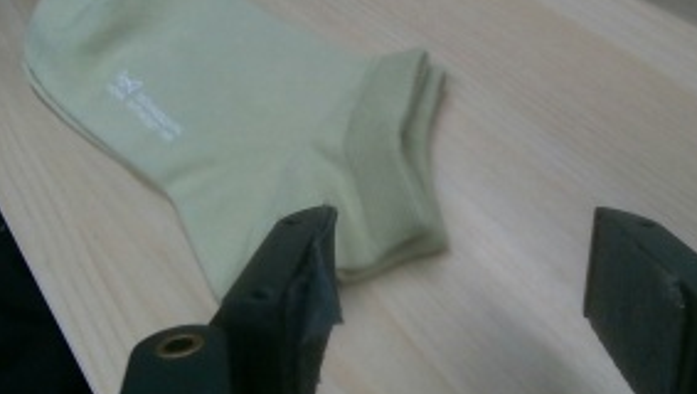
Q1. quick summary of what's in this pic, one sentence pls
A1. Pale green socks with small white print are lying flat on a light wood-grain surface, with dark gripper fingers in the foreground.

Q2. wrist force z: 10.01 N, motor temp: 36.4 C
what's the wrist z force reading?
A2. 10.01 N

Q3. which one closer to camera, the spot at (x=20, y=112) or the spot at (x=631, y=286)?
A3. The spot at (x=631, y=286)

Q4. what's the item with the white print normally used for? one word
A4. wearing

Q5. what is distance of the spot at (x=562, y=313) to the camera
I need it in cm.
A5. Approx. 13.4 cm

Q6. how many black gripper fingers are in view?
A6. two

